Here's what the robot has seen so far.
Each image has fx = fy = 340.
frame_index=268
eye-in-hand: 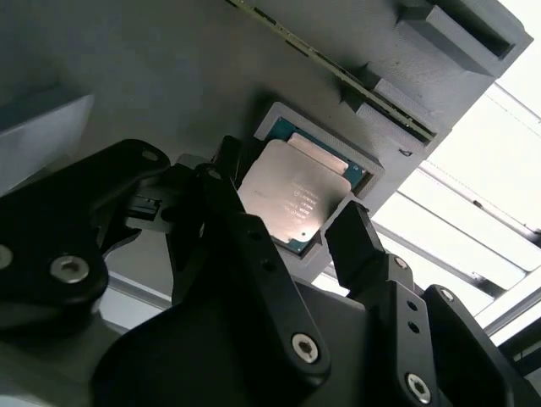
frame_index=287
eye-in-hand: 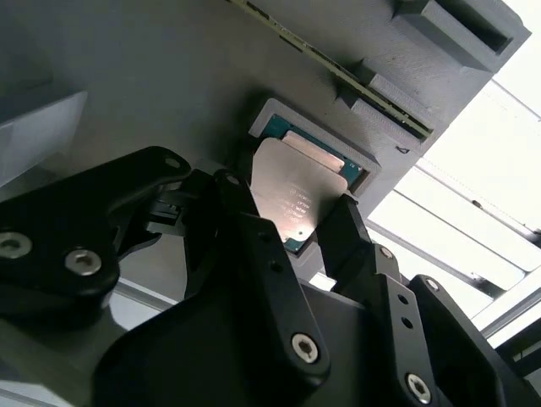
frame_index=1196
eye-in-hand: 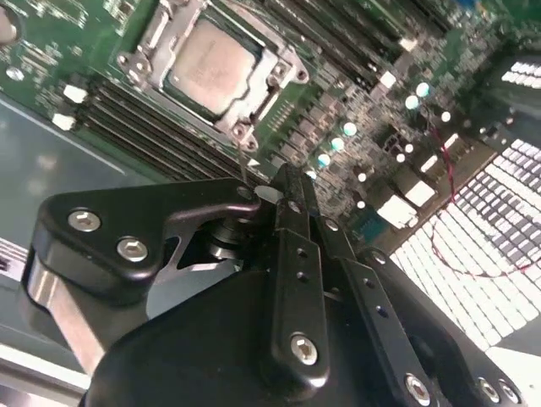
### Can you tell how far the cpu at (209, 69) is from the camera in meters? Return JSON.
{"value_m": 0.202}

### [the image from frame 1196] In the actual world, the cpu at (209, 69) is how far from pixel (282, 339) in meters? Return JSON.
{"value_m": 0.179}

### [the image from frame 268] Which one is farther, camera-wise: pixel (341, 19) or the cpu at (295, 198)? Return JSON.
{"value": "cpu at (295, 198)"}

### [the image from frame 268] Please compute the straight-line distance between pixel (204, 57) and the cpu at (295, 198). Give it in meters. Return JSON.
{"value_m": 0.070}

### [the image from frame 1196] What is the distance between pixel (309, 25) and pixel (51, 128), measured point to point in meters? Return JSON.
{"value_m": 0.180}

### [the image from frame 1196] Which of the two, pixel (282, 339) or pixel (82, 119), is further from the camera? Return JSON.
{"value": "pixel (82, 119)"}

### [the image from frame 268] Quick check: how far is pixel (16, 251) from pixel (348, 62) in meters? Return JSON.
{"value_m": 0.127}

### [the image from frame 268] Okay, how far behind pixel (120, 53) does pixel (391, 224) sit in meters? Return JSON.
{"value_m": 0.046}

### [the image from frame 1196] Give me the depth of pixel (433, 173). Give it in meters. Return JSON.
{"value_m": 0.227}

